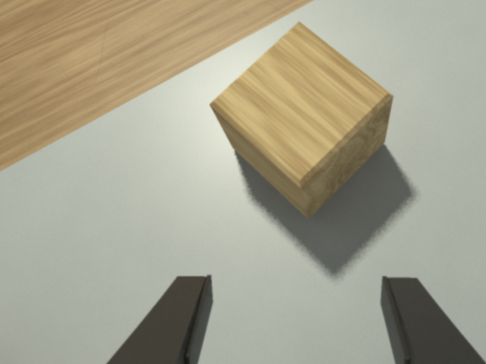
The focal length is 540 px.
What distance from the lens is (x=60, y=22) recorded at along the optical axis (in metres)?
0.226

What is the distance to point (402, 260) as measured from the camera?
0.558 feet

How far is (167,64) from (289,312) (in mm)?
105

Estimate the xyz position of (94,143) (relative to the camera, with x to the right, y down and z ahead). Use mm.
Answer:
(-55, -14, 203)

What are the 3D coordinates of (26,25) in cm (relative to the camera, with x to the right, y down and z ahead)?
(-8.9, -6.5, 22.8)

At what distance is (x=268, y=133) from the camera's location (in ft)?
0.495

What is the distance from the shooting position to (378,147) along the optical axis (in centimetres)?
18.1

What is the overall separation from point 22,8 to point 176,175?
10.6 cm

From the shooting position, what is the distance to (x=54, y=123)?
21.1cm

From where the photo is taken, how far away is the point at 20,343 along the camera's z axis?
0.185 metres

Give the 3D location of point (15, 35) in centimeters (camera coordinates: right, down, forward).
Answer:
(-9.3, -6.1, 22.8)

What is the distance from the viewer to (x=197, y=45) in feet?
0.692

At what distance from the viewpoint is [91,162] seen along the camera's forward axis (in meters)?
0.201

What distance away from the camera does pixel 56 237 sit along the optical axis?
194 mm
